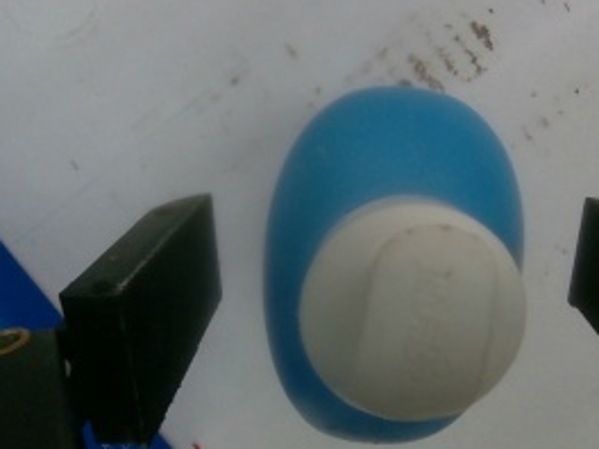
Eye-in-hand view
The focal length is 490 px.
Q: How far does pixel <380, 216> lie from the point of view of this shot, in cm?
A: 6.6 cm
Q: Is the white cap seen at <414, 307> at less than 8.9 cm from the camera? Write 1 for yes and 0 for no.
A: 1
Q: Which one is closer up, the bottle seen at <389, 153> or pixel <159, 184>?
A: the bottle seen at <389, 153>
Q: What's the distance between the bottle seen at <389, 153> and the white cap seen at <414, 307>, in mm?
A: 34 mm
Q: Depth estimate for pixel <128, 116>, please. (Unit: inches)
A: 10.1 in
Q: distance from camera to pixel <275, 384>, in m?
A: 0.277 m
